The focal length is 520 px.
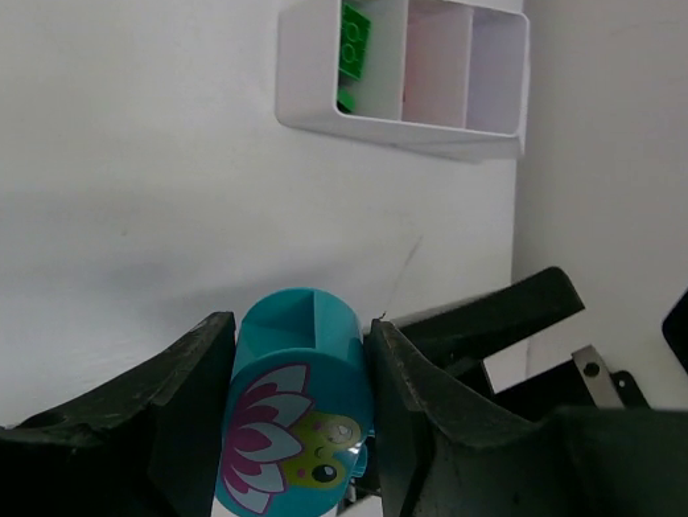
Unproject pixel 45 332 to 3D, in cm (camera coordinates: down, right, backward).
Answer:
(4.5, -18.2, -30.5)

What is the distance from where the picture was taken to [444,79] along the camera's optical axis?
1.366 feet

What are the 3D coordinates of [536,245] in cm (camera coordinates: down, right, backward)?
(-1.9, 27.6, -75.4)

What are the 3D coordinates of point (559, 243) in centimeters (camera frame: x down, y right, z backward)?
(-2.0, 29.8, -73.1)

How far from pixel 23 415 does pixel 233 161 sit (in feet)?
0.724

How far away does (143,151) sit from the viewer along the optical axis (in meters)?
0.340

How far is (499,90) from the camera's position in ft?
1.422

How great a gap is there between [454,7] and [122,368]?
360mm

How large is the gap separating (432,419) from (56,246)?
29.8 cm

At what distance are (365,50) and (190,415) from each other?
0.363 meters

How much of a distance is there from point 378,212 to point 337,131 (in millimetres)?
108

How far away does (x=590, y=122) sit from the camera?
688mm

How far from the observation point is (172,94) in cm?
35.2

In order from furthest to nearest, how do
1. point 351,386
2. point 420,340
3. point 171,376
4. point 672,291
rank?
1. point 672,291
2. point 420,340
3. point 351,386
4. point 171,376

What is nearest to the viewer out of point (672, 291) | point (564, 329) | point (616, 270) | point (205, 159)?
point (205, 159)

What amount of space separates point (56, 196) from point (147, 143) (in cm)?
6.9

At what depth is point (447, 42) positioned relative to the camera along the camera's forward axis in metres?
0.413

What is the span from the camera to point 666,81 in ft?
2.051

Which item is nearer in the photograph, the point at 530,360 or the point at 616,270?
the point at 616,270

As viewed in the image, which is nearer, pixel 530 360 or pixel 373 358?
pixel 373 358

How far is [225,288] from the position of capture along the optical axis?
1.304ft

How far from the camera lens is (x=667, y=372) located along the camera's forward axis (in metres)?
0.651

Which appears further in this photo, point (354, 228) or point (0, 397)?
point (354, 228)
